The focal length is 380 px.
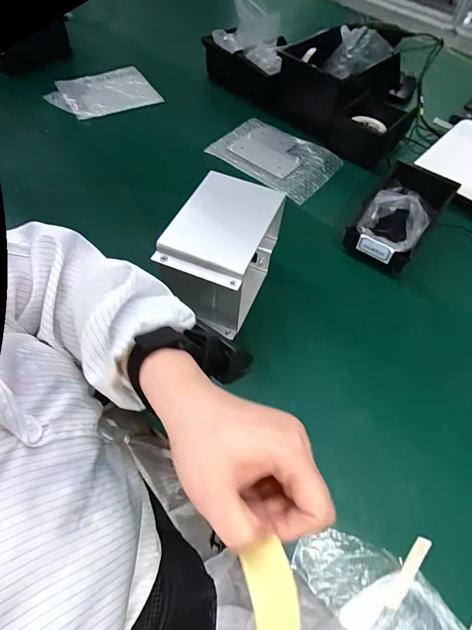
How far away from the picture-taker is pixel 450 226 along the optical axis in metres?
0.61

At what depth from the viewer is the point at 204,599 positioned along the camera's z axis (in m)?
0.37

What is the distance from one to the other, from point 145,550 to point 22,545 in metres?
0.17

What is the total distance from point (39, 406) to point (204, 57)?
804 mm

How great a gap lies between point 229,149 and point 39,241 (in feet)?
1.52

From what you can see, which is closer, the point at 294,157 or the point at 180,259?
the point at 180,259

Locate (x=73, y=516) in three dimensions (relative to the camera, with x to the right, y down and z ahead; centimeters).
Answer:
(-10.6, 13.2, 25.0)

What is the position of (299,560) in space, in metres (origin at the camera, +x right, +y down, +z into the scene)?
(0.061, 0.233, 0.363)

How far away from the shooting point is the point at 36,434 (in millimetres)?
258

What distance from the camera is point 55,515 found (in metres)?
0.24

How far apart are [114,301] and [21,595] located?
0.19 metres

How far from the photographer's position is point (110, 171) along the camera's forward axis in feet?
2.31

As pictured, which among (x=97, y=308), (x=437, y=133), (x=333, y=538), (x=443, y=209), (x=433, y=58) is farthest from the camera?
(x=433, y=58)

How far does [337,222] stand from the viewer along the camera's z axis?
0.60 meters

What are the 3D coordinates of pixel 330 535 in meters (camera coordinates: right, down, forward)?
(0.095, 0.220, 0.382)

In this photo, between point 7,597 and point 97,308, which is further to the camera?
point 97,308

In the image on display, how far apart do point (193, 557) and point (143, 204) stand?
0.54 m

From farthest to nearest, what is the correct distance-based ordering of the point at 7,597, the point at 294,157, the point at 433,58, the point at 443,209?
the point at 433,58 > the point at 294,157 > the point at 443,209 > the point at 7,597

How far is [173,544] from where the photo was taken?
1.285 ft

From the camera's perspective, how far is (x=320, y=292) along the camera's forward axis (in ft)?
1.98

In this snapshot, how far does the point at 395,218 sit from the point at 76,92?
643 millimetres

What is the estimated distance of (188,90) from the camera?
2.969ft

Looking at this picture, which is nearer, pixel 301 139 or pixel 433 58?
pixel 301 139
